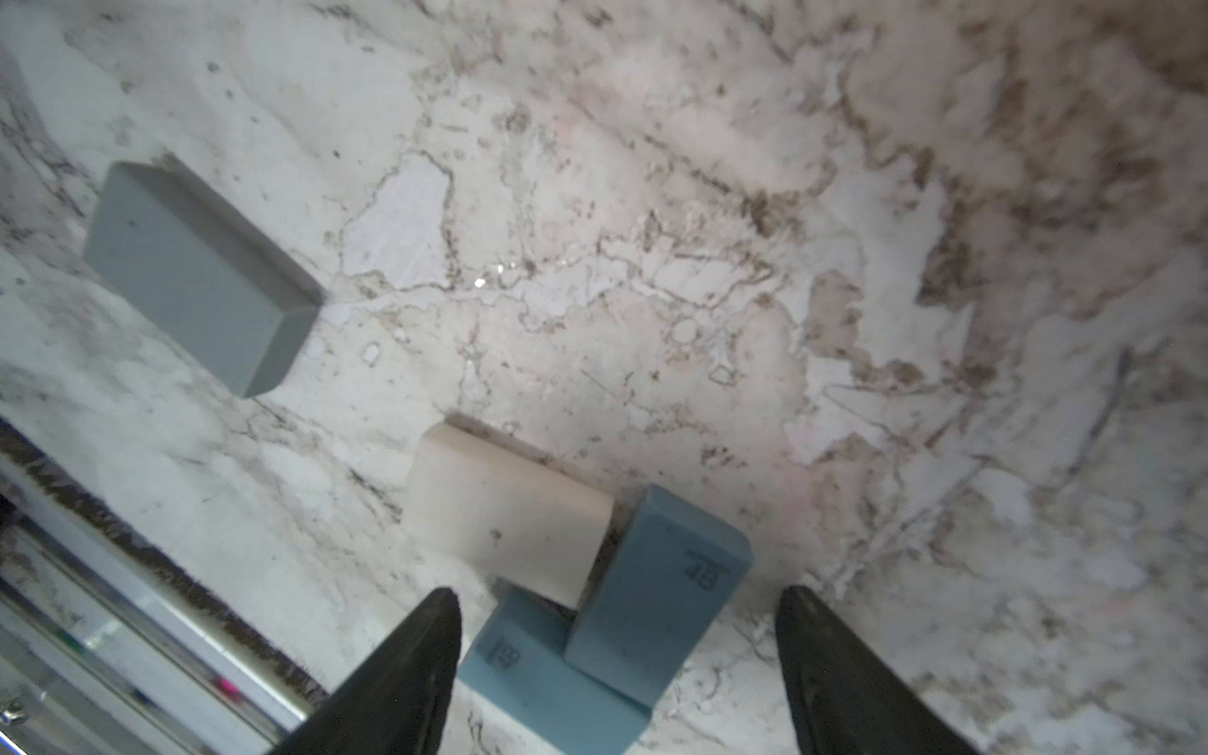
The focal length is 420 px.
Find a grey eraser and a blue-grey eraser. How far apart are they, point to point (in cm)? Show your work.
Grey eraser: at (178, 253), depth ≈ 8.9 cm
Blue-grey eraser: at (681, 562), depth ≈ 8.9 cm
Offset across the image ≈ 12.2 cm
Depth offset = 8.9 - 8.9 = 0.0 cm
Straight-line distance = sqrt(offset across the image^2 + depth offset^2) = sqrt(12.2^2 + 0.0^2) = 12.2 cm
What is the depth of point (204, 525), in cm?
12.1
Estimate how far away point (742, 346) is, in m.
0.09
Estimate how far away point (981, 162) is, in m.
0.07
